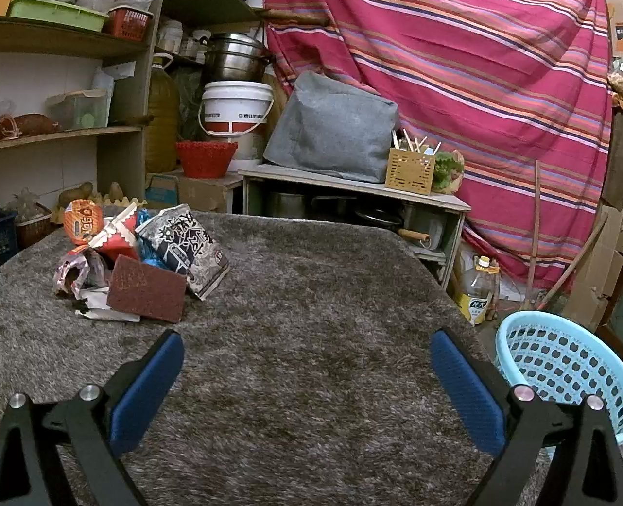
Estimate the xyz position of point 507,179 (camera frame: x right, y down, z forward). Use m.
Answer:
(0.917, -0.332, 1.153)

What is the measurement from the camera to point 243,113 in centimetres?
106.3

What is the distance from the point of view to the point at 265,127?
1166 mm

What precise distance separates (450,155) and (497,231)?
0.50 metres

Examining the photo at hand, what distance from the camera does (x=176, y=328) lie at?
0.28m

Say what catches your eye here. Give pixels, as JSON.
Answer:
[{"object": "basket", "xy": [566, 369]}]

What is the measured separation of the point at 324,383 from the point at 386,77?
4.107 feet

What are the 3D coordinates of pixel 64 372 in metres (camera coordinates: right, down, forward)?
(-0.223, 0.112, 0.186)

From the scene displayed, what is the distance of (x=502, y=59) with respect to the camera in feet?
3.01

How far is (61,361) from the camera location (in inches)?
7.71

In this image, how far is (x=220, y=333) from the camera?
0.28 metres

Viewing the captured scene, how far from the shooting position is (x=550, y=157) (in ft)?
3.50

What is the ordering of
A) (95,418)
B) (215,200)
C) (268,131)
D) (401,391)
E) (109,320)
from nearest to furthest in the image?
(95,418)
(401,391)
(109,320)
(215,200)
(268,131)

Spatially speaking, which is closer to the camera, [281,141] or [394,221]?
[394,221]

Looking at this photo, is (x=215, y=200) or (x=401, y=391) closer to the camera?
(x=401, y=391)

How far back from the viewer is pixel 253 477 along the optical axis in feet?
0.49

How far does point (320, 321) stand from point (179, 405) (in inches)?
6.94

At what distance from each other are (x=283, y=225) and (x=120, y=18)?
0.83 m
